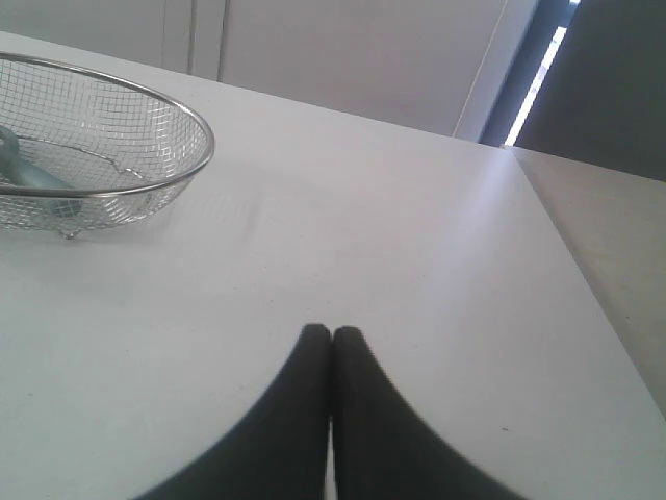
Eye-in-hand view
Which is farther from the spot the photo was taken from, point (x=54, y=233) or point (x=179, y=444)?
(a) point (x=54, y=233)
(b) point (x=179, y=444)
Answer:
a
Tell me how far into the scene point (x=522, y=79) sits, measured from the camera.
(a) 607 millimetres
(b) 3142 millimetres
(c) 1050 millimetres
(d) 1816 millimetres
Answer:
c
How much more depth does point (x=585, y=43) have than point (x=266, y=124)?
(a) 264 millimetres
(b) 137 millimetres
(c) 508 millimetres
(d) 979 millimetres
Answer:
a
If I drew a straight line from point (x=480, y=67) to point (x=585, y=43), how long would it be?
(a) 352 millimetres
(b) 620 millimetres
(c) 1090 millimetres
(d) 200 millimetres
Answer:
d
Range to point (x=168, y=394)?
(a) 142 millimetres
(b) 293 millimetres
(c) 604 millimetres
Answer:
b
